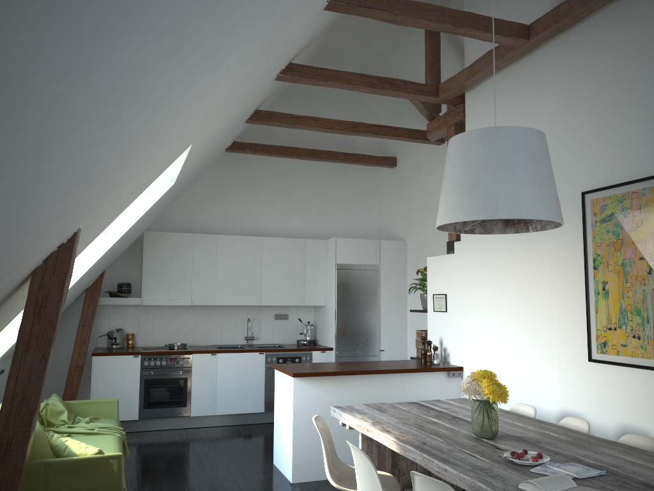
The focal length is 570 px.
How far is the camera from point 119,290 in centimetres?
705

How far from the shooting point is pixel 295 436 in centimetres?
480

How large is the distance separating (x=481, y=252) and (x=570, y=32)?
6.37 feet

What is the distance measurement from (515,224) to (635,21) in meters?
1.58

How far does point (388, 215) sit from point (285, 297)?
2.09 meters

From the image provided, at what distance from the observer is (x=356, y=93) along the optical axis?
867 cm

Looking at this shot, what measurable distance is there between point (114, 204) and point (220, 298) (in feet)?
14.0

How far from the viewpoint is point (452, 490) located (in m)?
2.29

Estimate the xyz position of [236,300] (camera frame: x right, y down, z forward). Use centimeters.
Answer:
(-117, 71, 730)

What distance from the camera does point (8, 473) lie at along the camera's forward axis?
249 cm

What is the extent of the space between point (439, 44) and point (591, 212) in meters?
3.18

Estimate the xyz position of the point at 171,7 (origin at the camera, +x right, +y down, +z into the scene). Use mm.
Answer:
(-360, -551, 1312)

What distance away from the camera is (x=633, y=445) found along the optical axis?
314cm

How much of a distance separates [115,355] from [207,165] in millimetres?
2522

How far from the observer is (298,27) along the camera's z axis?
3.60 meters

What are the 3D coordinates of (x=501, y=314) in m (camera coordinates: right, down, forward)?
(1.50, 0.59, 4.85)

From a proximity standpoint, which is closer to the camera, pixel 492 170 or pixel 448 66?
pixel 492 170

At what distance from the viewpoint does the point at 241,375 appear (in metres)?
6.96

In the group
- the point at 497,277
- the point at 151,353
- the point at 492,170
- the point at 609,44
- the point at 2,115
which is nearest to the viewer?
the point at 2,115

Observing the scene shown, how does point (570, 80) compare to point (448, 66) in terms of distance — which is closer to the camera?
point (570, 80)

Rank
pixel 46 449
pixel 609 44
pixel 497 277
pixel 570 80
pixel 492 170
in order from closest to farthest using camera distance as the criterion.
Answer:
pixel 492 170 → pixel 46 449 → pixel 609 44 → pixel 570 80 → pixel 497 277

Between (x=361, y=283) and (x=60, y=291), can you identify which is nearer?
(x=60, y=291)

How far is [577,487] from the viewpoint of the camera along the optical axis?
225 centimetres
